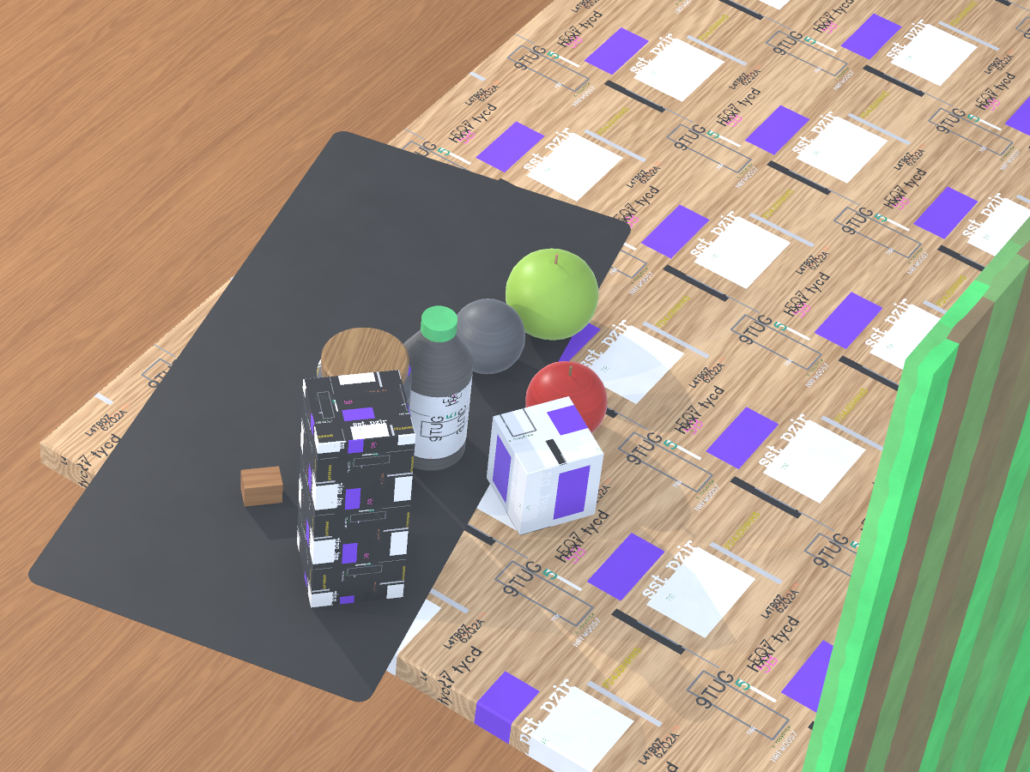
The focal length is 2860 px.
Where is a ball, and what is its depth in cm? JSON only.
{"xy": [491, 334], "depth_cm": 249.5}
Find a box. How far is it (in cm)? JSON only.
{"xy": [544, 465], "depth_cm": 236.5}
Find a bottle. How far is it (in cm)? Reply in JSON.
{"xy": [439, 389], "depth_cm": 238.5}
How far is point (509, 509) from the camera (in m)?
2.419
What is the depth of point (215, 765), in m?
2.961
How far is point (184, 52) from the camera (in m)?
3.756
